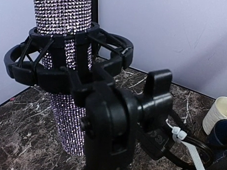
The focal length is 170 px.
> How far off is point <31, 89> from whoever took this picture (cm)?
53.9 centimeters
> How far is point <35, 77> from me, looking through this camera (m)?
0.089 meters
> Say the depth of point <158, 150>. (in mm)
134 millimeters
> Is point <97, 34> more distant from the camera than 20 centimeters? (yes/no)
No
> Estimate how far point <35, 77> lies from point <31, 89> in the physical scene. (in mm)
511 millimeters
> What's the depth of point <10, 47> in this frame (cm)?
46.0 centimeters
